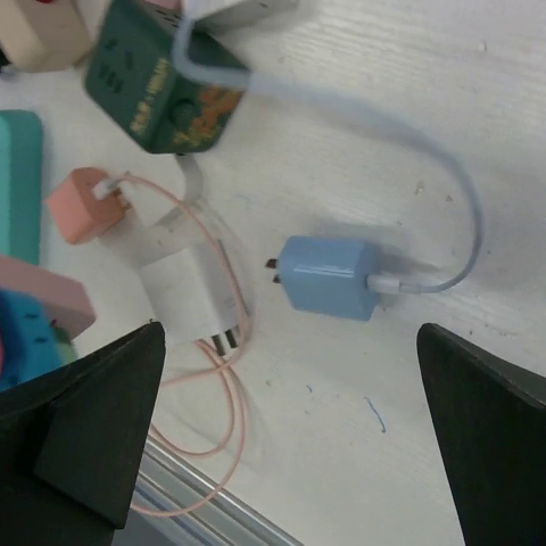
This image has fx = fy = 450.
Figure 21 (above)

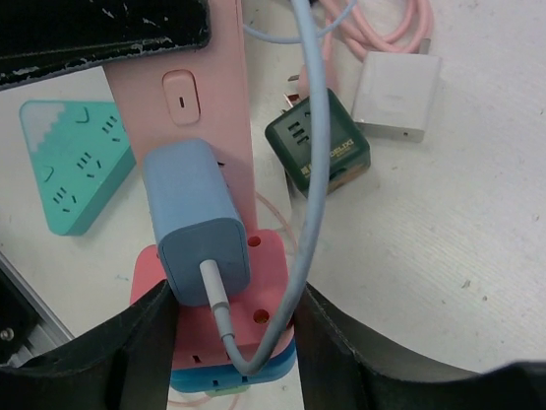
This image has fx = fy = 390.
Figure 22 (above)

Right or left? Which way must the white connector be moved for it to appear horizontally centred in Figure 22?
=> left
